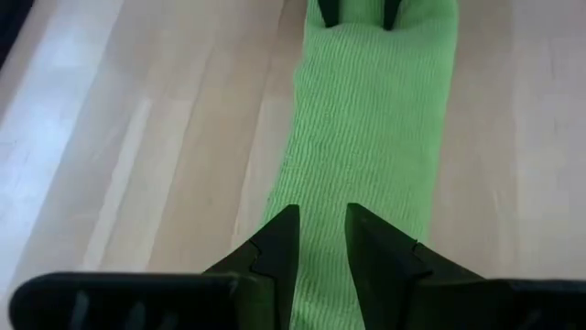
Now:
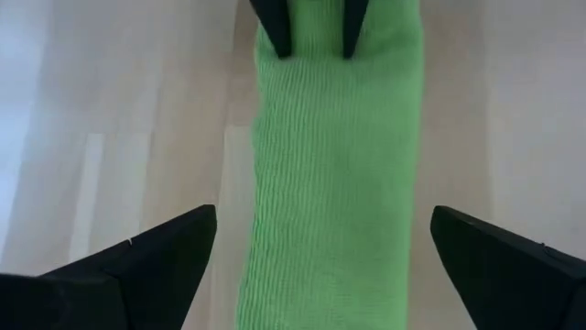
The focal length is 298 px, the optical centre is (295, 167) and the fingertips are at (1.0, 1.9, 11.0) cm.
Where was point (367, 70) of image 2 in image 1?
[404, 36]
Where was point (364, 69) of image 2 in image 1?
[402, 35]
